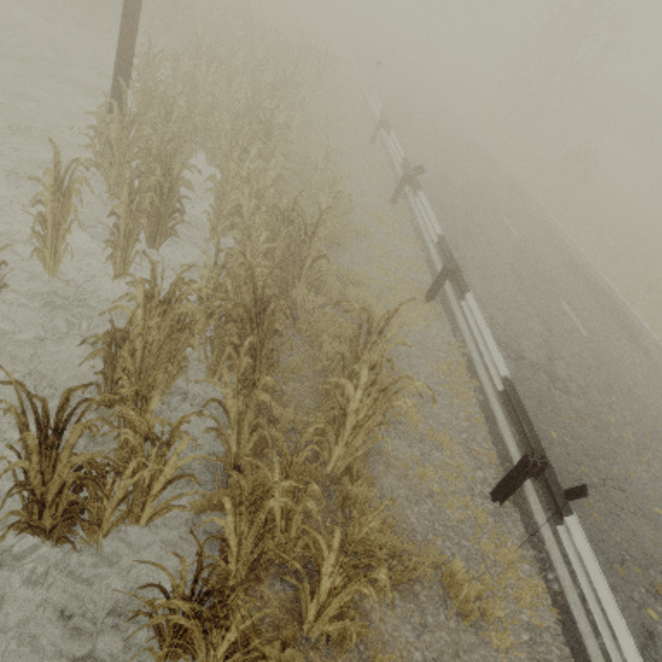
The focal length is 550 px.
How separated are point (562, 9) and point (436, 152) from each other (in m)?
17.8

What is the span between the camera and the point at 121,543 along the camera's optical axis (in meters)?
5.12

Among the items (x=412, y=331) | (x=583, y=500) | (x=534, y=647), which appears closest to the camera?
(x=534, y=647)

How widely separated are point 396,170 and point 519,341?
8610 mm

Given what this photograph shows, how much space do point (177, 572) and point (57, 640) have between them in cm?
111

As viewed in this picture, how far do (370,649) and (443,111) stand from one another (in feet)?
97.1

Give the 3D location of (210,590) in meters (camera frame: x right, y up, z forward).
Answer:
(-0.84, -1.81, 3.71)

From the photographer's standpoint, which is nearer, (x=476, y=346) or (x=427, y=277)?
(x=476, y=346)

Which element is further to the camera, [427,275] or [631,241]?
[631,241]

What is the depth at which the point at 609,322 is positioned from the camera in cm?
1432

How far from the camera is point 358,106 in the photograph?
2321 cm

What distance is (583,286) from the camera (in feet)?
52.3

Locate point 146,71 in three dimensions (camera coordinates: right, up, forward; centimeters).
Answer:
(-414, 576, 1311)

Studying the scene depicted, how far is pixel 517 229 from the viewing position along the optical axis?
1773cm

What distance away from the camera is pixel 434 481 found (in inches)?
279

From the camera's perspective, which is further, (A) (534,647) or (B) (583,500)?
(B) (583,500)

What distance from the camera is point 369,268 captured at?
37.7ft

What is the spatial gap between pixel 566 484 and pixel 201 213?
7.49 m

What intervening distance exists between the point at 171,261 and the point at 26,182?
276 cm

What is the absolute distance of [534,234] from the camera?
715 inches

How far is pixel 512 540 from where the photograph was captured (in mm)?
6744

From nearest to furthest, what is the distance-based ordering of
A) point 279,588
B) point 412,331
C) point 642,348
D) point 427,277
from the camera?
point 279,588 < point 412,331 < point 427,277 < point 642,348

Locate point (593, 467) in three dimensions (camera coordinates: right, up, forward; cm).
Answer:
(414, -217, 847)
